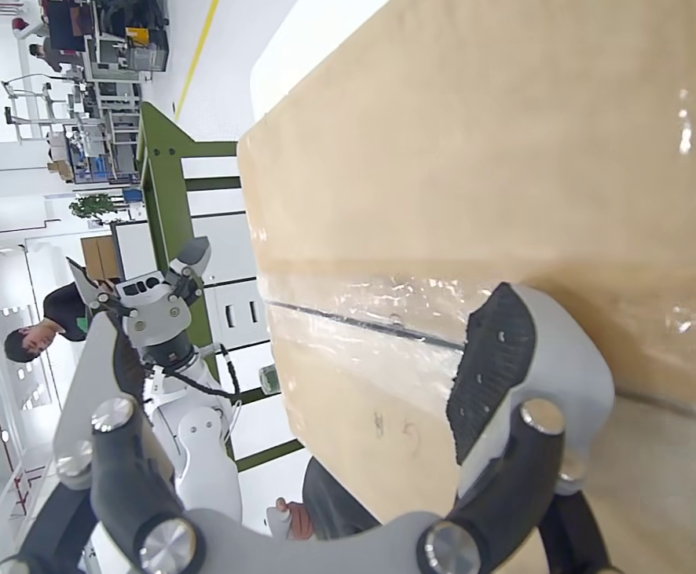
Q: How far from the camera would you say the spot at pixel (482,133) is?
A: Approx. 4.0 inches.
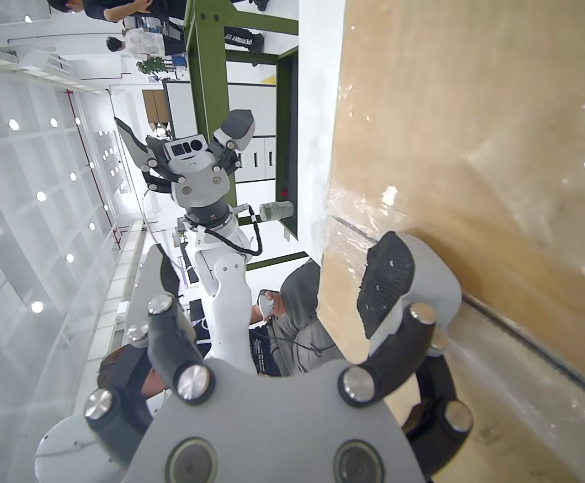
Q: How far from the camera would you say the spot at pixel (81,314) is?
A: Approx. 173.7 inches.
